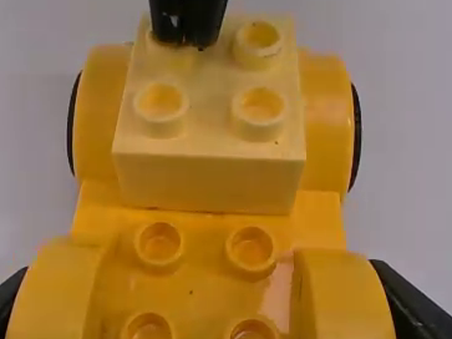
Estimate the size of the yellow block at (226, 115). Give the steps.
Physical size ≈ 3.2 cm
Edges: (120, 115), (303, 115)
Size in the image = 303 − 120 = 183 px
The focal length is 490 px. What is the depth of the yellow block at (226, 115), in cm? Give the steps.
Distance = focal length × physical size / size in the image = 490 × 3.2 / 183 = 8.6 cm
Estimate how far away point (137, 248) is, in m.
0.09
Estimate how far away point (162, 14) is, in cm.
8.7
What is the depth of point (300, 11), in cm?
15.8
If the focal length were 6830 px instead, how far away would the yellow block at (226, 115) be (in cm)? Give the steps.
Distance = focal length × physical size / size in the image = 6830 × 3.2 / 183 = 119.4 cm
